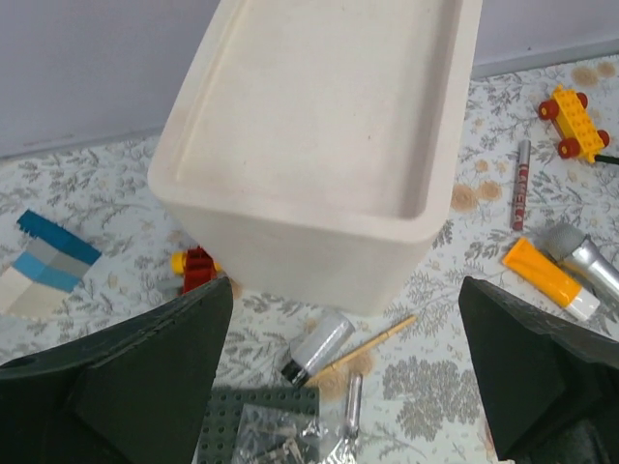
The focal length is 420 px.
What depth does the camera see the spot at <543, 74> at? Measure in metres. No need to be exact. 0.59
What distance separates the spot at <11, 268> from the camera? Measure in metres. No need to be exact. 0.47
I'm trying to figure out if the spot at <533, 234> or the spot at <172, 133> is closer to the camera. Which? spot at <172, 133>
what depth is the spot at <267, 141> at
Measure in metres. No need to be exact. 0.30
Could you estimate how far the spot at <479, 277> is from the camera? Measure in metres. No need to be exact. 0.50
